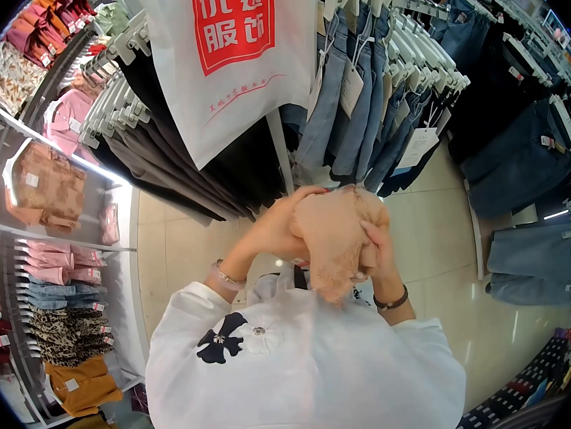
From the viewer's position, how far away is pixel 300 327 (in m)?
0.257

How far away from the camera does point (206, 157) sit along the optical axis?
36.2 cm

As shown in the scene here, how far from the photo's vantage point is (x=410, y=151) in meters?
0.424

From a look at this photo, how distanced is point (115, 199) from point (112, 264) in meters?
0.514

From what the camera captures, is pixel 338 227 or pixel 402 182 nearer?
pixel 338 227

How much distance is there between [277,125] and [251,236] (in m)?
0.403

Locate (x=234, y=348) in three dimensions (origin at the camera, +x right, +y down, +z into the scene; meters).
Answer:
(-0.056, 0.145, 0.202)

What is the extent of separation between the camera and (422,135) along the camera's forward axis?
0.386 metres

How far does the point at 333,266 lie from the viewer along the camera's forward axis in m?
0.238

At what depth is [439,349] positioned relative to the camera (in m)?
0.193

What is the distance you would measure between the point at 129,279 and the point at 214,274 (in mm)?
1420

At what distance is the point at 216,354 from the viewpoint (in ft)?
0.619

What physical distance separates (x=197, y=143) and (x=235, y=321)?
27.4 centimetres

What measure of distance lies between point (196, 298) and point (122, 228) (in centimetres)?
146.7

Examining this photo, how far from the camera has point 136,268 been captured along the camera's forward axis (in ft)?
4.323

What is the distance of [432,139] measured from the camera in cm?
40.4

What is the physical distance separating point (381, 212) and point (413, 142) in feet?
0.894

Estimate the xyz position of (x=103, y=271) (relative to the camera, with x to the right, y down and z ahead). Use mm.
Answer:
(-1479, 464, 1280)

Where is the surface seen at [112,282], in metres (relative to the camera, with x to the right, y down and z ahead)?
(-1.345, 0.529, 1.253)
